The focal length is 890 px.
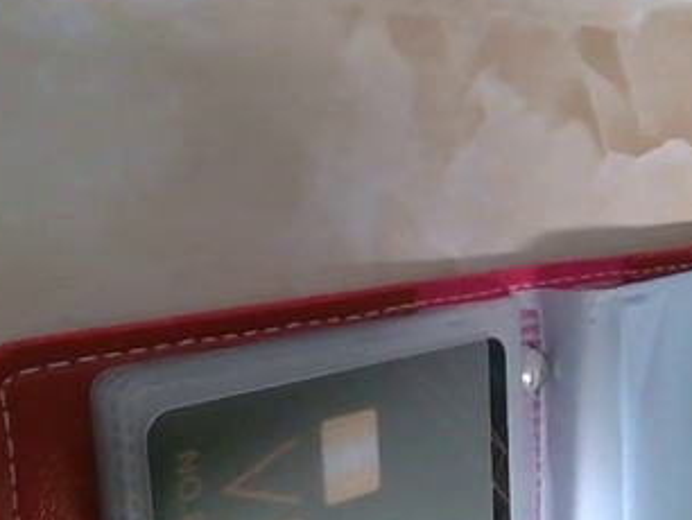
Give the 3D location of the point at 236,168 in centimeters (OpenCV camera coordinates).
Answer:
(-1.4, -1.2, 11.3)

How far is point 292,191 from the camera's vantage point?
4.62 inches

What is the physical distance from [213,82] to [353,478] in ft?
0.171

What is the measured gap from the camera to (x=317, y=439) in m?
0.108

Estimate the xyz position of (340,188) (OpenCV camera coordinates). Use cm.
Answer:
(-0.1, -1.0, 12.1)

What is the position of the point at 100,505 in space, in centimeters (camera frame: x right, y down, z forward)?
(-2.7, 2.7, 10.0)

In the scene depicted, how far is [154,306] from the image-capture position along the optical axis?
0.109 metres

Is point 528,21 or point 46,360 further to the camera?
point 528,21

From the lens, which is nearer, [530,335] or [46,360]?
[46,360]

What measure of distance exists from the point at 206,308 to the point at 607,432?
0.223ft

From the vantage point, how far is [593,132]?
0.145 m

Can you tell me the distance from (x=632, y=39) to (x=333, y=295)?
7.0 centimetres

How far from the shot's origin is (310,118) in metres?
0.118

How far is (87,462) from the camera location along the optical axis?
9.9cm

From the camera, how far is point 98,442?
98mm

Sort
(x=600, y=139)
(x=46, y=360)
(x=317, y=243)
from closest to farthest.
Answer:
(x=46, y=360) < (x=317, y=243) < (x=600, y=139)

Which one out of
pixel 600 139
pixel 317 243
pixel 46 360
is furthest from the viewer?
pixel 600 139

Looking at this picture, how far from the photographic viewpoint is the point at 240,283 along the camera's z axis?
0.115 m

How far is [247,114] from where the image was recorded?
0.371 feet

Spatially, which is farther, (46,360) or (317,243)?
(317,243)

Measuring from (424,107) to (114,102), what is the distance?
4.4 centimetres

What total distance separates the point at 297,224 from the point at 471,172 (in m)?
0.030

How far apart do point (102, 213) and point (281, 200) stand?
0.023 meters
